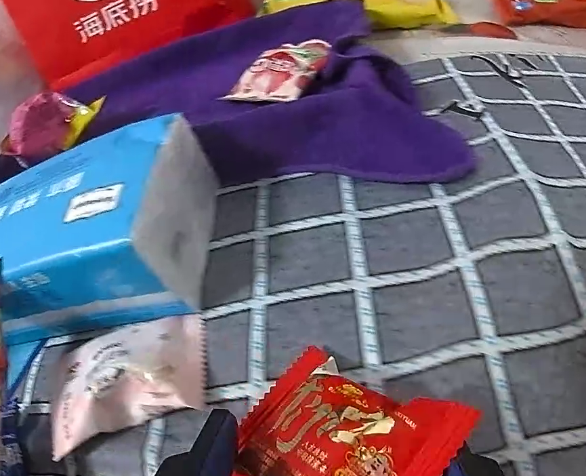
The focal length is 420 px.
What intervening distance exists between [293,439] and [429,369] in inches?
2.23

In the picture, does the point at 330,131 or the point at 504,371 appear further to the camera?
the point at 330,131

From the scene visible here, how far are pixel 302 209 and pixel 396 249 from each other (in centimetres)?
5.3

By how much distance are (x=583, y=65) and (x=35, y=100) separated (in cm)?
43.0

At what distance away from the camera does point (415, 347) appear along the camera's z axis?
137mm

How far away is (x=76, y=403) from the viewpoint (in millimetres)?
140

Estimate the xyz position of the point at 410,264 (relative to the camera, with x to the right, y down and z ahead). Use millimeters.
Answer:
(47, 10, 163)

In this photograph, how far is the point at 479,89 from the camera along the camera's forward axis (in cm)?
23.7

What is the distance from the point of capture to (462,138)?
20.1 centimetres

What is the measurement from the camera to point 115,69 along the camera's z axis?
1.242 feet

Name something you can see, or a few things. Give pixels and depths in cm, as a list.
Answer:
- red packet (357, 461): 8.7 cm

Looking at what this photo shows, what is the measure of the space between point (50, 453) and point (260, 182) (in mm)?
172

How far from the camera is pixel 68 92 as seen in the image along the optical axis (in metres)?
0.39

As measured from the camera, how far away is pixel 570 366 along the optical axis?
113 mm

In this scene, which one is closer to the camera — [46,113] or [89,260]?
[89,260]

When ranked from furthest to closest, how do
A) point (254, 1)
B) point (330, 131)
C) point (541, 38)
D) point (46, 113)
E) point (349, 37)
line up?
1. point (254, 1)
2. point (541, 38)
3. point (46, 113)
4. point (349, 37)
5. point (330, 131)

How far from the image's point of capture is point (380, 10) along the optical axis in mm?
342

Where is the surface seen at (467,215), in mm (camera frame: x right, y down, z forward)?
(75, -11, 171)
